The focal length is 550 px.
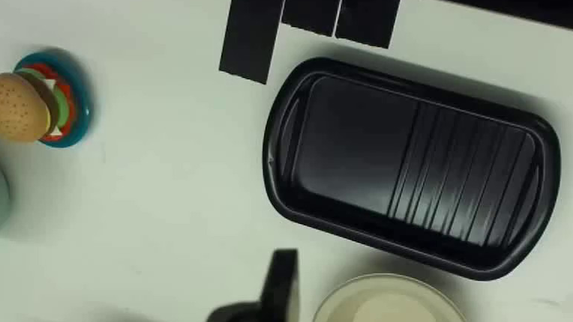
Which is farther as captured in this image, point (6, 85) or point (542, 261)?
point (6, 85)

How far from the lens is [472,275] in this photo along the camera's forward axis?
0.477 m

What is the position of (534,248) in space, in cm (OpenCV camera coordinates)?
(22.3, 7.8, 47.4)

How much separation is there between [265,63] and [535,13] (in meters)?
0.238

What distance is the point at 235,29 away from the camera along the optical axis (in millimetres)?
527

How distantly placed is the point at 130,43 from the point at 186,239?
206 millimetres

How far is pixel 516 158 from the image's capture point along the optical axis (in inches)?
18.05

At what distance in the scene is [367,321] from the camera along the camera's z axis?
54.0cm

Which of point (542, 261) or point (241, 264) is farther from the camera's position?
point (241, 264)

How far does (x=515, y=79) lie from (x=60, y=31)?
44.5cm

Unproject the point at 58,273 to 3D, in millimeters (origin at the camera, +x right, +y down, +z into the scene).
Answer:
(-266, 134, 667)

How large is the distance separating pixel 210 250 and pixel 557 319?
13.85 inches

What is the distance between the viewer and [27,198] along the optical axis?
65.6 cm

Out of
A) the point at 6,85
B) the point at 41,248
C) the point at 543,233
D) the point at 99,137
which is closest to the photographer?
the point at 543,233

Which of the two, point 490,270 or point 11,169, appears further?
point 11,169

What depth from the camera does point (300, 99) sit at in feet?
1.662

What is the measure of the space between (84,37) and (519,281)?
1.597 ft

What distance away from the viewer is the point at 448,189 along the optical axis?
484 millimetres

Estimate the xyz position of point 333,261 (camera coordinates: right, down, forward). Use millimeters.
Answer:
(47, 101, 544)

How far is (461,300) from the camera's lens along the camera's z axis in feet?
1.663

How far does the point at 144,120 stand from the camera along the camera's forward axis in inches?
22.87

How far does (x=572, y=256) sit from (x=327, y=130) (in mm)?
248

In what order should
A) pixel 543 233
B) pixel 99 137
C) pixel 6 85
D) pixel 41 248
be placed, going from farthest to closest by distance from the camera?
pixel 41 248 > pixel 99 137 > pixel 6 85 > pixel 543 233
